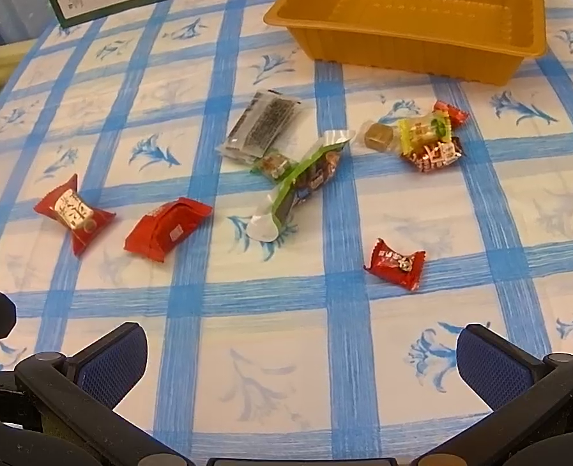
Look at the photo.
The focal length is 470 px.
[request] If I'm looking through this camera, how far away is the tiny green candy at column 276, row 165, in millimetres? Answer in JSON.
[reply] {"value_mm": 392}
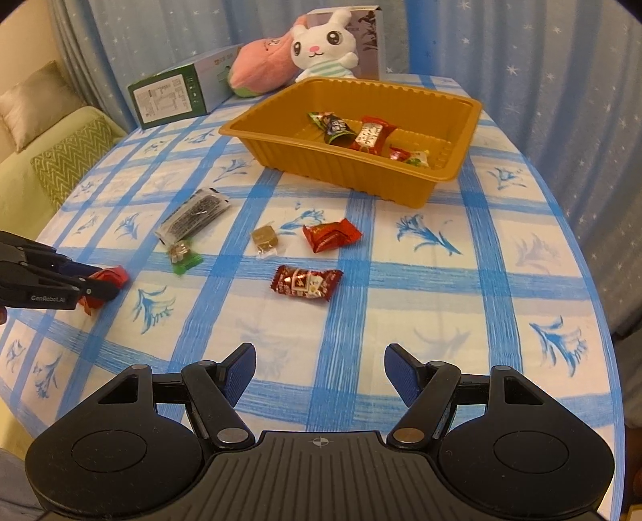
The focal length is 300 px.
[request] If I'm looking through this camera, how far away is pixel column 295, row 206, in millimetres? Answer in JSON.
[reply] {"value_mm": 308}
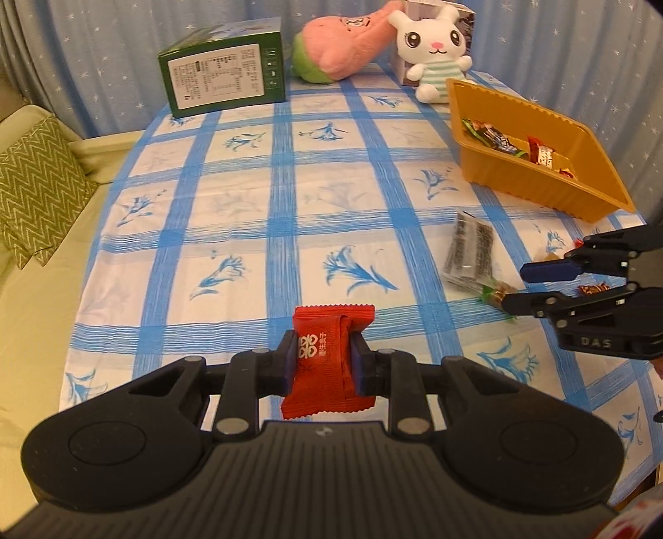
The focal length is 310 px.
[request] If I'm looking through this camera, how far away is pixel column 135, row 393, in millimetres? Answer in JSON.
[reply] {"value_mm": 69}
